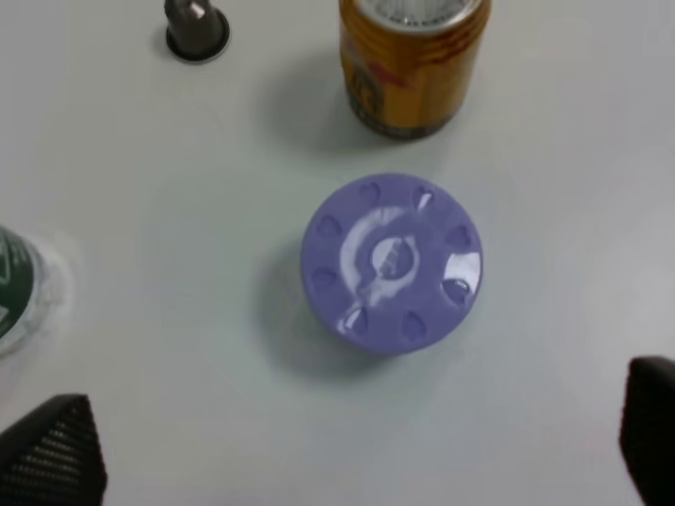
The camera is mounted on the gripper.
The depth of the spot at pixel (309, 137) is 0.34m.
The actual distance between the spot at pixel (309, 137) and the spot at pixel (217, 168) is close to 0.05m.
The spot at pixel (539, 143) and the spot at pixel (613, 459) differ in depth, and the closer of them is the spot at pixel (613, 459).
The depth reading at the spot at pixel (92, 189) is 0.33m.
